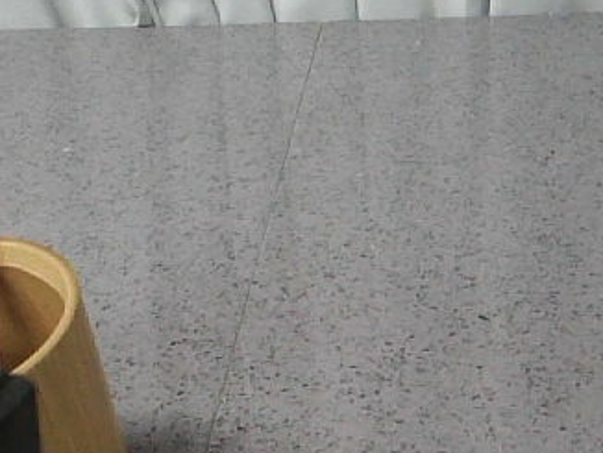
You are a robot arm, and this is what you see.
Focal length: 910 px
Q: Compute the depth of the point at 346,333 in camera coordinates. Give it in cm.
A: 46.1 cm
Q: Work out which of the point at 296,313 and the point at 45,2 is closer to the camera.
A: the point at 296,313
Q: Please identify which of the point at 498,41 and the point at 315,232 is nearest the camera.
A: the point at 315,232
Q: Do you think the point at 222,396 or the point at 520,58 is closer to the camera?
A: the point at 222,396
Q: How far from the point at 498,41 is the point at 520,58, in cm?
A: 3.3 cm
